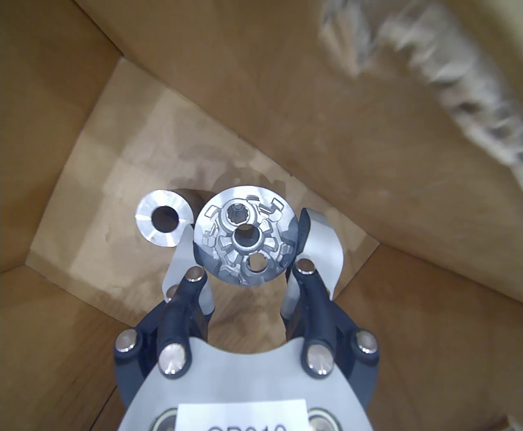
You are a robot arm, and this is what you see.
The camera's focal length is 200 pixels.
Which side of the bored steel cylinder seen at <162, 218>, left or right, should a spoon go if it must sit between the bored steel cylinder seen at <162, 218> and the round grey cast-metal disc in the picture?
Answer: Right.
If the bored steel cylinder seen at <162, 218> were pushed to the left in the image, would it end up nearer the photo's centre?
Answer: No.
